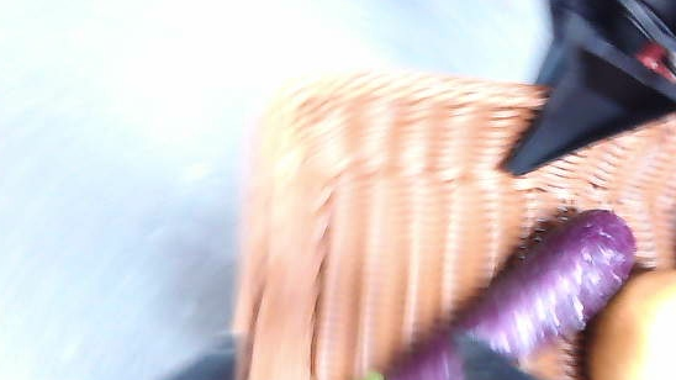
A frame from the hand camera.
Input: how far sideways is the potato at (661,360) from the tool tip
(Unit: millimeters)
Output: Probably 149 millimeters to the right.
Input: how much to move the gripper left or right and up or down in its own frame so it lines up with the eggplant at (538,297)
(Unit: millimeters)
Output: You'd move 90 millimeters to the right and 49 millimeters down.
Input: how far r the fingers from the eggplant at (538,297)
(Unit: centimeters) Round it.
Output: About 16 centimeters from the eggplant at (538,297).
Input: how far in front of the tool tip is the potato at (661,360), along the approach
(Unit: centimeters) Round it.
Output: That'd be 12 centimeters.
